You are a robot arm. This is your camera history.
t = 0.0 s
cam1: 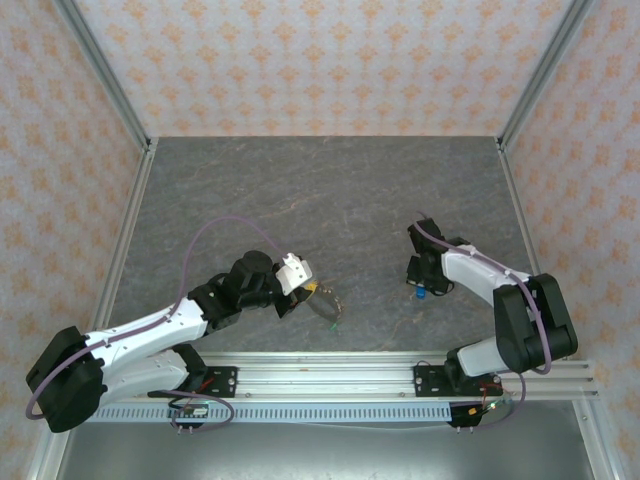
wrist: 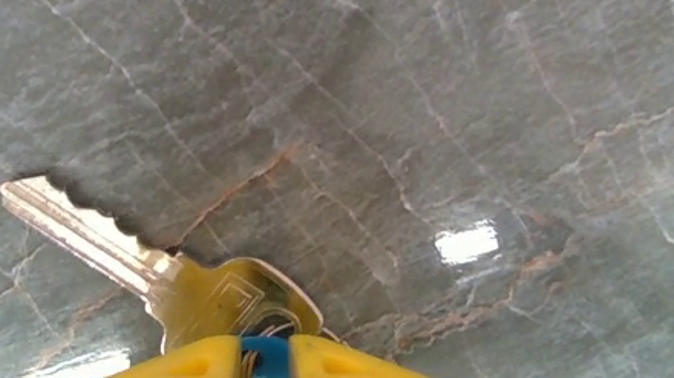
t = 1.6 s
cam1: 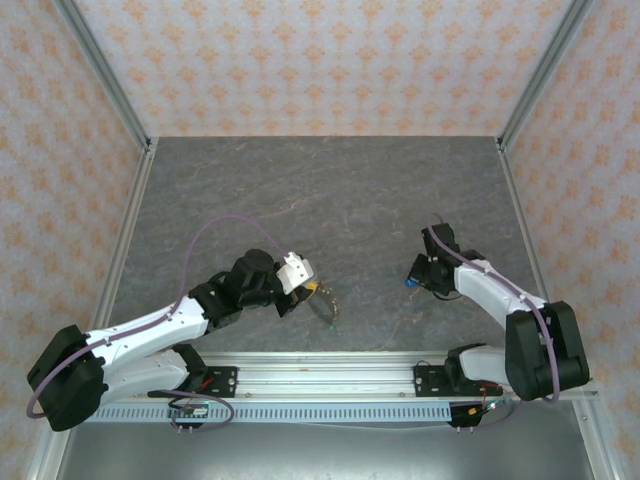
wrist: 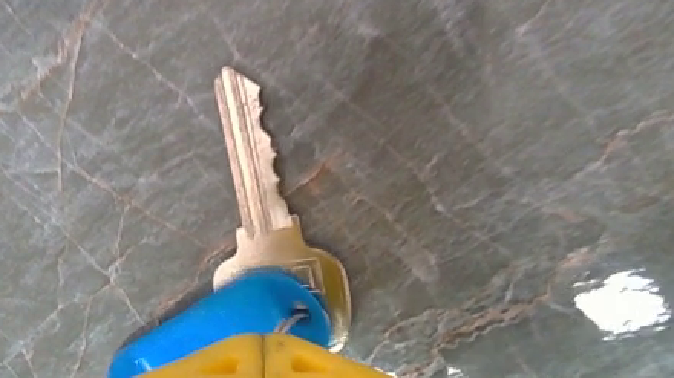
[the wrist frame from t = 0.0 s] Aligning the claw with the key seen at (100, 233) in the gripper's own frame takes 2.6 cm left and 1.8 cm up.
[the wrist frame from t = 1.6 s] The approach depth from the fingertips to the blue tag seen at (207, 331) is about 1.3 cm.
